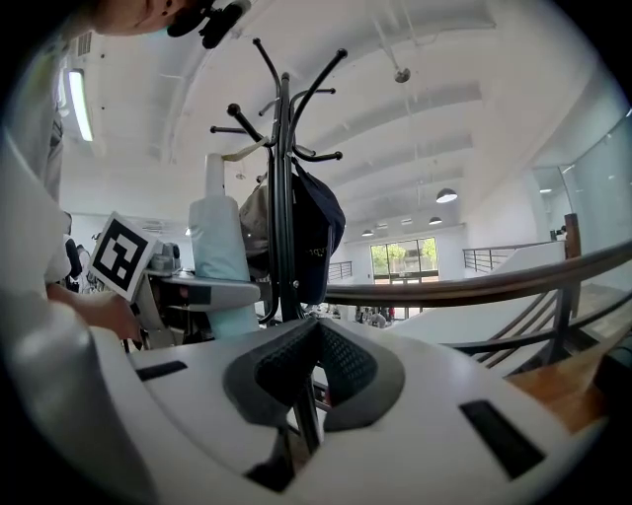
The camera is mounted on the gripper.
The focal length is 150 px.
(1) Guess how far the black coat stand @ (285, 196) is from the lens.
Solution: roughly 257 millimeters
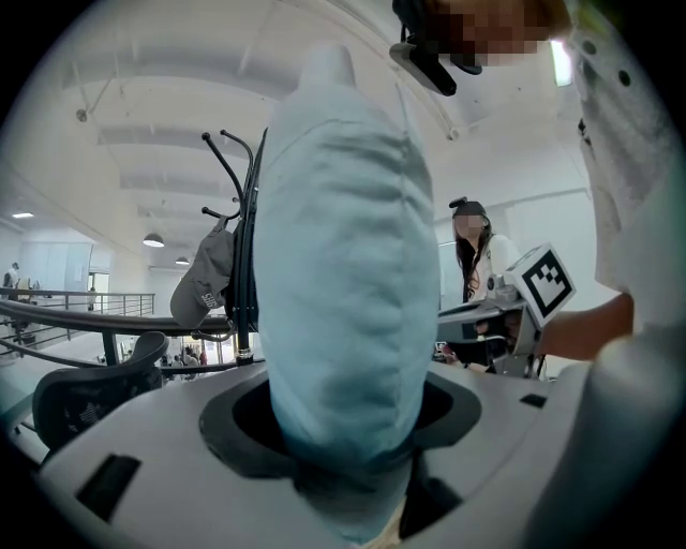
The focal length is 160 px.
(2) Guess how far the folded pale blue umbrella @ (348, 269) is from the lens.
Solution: roughly 51 millimeters
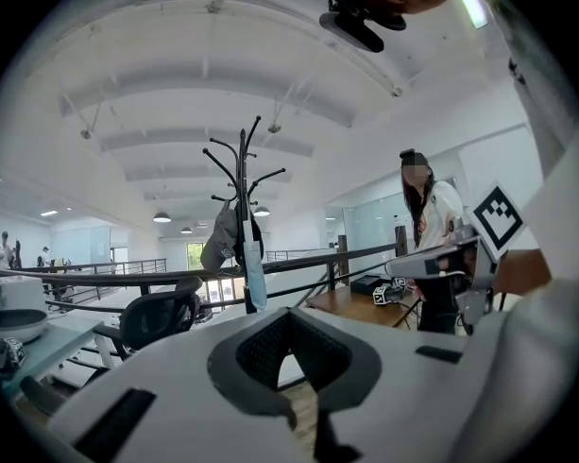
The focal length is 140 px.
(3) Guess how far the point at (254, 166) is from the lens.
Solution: roughly 4013 millimeters
